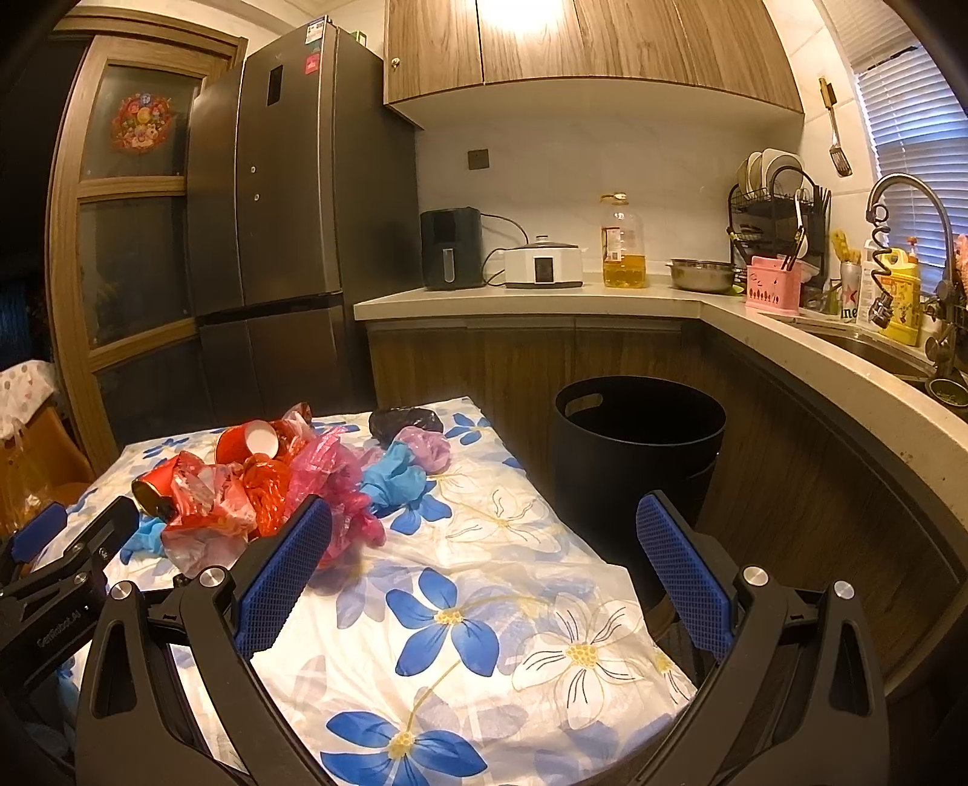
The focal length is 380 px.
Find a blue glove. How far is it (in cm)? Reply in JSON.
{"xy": [394, 481], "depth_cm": 36.7}
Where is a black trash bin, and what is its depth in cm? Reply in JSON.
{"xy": [667, 418], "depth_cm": 51.2}
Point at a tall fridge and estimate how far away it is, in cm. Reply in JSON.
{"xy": [304, 225], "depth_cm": 87.5}
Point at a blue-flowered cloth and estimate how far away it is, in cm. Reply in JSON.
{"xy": [475, 650], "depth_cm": 22.4}
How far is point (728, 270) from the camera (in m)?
1.034
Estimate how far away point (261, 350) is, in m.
1.054
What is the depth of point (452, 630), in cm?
24.2
